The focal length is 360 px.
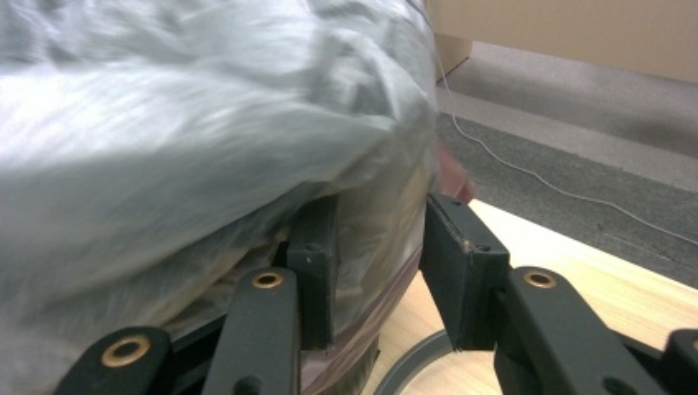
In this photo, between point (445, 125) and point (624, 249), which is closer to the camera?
point (624, 249)

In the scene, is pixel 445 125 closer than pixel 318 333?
No

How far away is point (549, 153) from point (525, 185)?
226 mm

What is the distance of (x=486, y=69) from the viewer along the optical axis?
6.357 ft

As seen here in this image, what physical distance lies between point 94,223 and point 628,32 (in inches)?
60.01

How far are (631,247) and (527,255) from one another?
994 mm

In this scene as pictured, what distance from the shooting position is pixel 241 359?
50 mm

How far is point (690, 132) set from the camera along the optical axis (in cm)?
144.0

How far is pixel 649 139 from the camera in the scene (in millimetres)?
1433

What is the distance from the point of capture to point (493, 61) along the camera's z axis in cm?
200.2

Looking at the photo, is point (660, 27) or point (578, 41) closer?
point (660, 27)

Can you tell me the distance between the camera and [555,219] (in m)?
1.181

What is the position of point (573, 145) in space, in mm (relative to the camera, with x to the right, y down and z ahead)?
(910, -211, 1438)

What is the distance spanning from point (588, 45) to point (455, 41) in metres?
0.737

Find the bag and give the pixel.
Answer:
(379,239)

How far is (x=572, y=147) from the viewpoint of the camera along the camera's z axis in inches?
56.41

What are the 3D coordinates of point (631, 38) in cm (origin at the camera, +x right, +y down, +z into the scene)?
(90.8, -51.2, 114.2)

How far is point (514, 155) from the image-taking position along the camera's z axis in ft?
4.666
